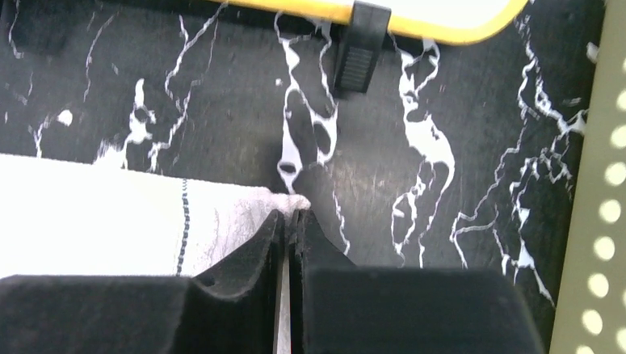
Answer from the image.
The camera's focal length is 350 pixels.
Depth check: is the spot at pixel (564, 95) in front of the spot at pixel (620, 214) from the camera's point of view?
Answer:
no
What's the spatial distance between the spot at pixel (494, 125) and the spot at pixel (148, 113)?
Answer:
15.3 centimeters
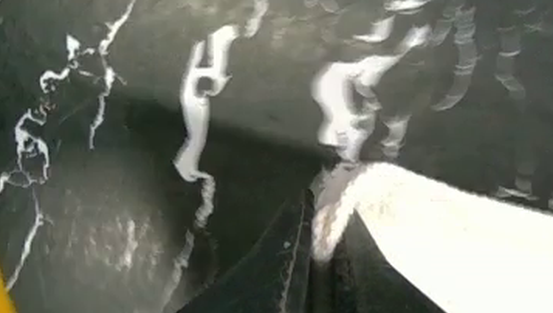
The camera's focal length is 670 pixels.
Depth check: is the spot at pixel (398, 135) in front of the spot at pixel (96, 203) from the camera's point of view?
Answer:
no
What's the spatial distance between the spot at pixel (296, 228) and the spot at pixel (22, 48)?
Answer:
11.2 centimeters
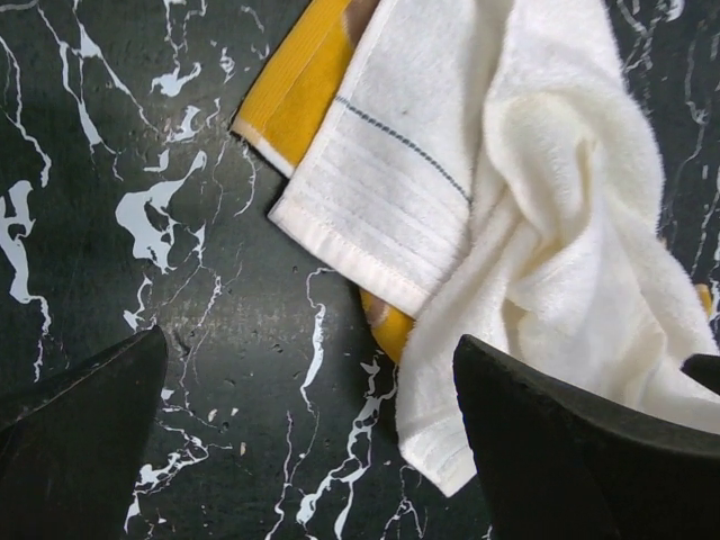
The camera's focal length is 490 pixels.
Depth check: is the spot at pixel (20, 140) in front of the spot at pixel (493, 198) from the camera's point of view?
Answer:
yes
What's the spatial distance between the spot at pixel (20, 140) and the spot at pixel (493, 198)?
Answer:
21.9 centimeters
